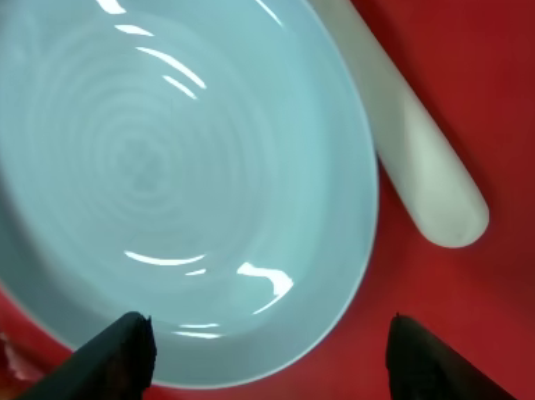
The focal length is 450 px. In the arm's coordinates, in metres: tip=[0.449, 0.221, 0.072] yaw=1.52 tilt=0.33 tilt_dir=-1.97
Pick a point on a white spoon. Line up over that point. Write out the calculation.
White spoon: at (409, 157)
Spot straight below the gripper: (325, 213)
Offset right in the picture ≈ 0.026 m
Offset up in the picture ≈ 0.022 m
Picture right, in the arm's axes = (cos(yaw), sin(yaw)) = (cos(1.52), sin(1.52)) = (0.051, 0.999)
Picture up, in the arm's axes = (-sin(yaw), cos(yaw)) = (-0.999, 0.051)
Move = offset right * picture right + offset up * picture up = 0.026 * (0.051, 0.999) + 0.022 * (-0.999, 0.051) = (-0.021, 0.027) m
Goal = tip + move = (0.449, 0.221) + (-0.021, 0.027) = (0.428, 0.248) m
Distance to move = sqrt((-0.021)^2 + 0.027^2) = 0.034 m
Already lined up (within 0.02 m)? 0.034 >= 0.02, so no
